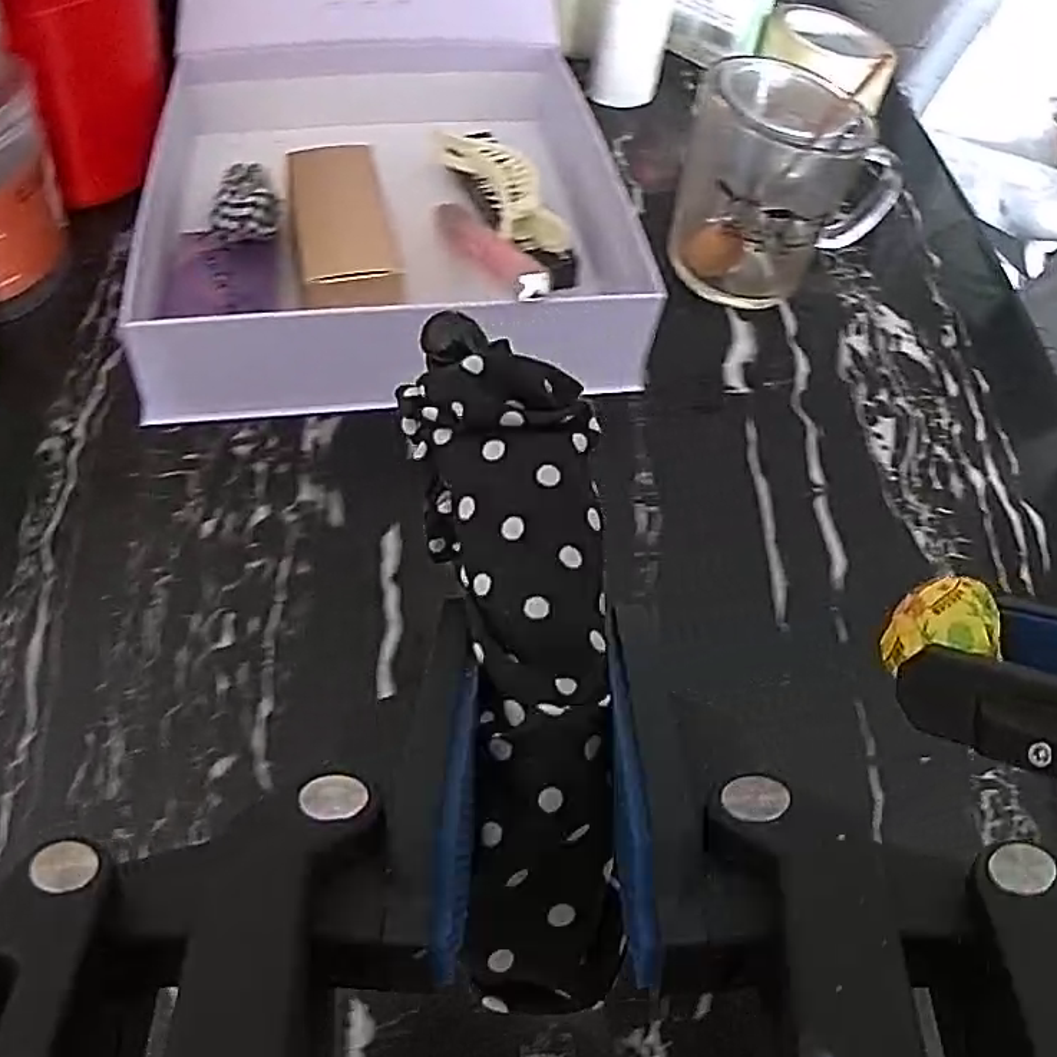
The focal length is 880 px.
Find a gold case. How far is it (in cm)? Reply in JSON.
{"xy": [346, 227], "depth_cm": 39.0}
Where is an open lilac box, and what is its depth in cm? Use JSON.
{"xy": [382, 349], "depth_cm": 35.3}
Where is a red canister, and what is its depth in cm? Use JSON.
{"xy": [81, 48], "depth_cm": 36.8}
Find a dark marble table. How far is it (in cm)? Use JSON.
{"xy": [109, 578], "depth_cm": 30.7}
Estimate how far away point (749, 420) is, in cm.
40.2
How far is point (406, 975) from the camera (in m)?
0.065
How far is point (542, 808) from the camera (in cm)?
9.8
